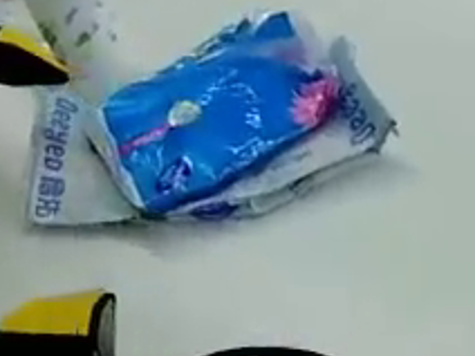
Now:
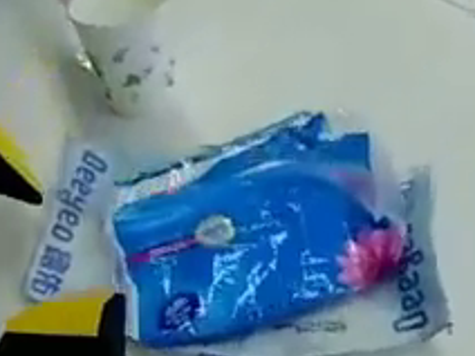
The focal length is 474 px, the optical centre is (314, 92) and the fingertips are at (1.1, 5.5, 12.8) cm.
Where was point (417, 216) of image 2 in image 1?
[343, 61]
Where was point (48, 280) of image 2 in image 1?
[48, 205]
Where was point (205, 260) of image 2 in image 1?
[182, 134]
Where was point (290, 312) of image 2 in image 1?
[262, 158]
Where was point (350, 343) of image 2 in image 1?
[318, 163]
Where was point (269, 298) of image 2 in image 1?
[243, 148]
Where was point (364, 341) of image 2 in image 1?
[329, 158]
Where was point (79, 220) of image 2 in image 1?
[65, 151]
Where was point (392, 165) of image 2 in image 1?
[315, 33]
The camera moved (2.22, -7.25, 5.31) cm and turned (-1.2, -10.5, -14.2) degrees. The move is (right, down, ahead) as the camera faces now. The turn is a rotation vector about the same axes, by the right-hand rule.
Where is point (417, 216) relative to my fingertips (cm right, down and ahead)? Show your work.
In image 1: (343, 61)
Lens distortion: small
Without the rotation = (343, 61) rotated by (1.2, 10.5, 14.2) degrees = (440, 69)
Shift in y = 69 − 216 = -147 px
Pixels from centre = 69 − 92 = -23 px
Depth = (focal length × move down − pixels from centre × move ahead) ÷ shift = (474 × (-7.25) − (-23) × 5.31) ÷ (-147) = (-3436.5 − (-122.13)) ÷ (-147) = -3314.37 ÷ (-147) = 22.5 cm
Right of the camera ≈ 5.1 cm
Down from the camera ≈ 6.1 cm
Offset = (right, down, depth) − fingertips = (5.1, 6.1, 22.5) − (1.1, 5.5, 12.8) = (4.0, 0.6, 9.7) cm
Between the fingers? no
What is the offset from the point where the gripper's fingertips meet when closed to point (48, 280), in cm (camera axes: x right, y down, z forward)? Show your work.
In image 1: (48, 205)
Lens distortion: too large to triangulate
Depth by eye ≈ 20.2 cm
Right of the camera ≈ -13.7 cm
Down from the camera ≈ 9.7 cm
Offset = (right, down, depth) − fingertips = (-13.7, 9.7, 20.2) − (1.1, 5.5, 12.8) = (-14.8, 4.2, 7.4) cm
Between the fingers? no
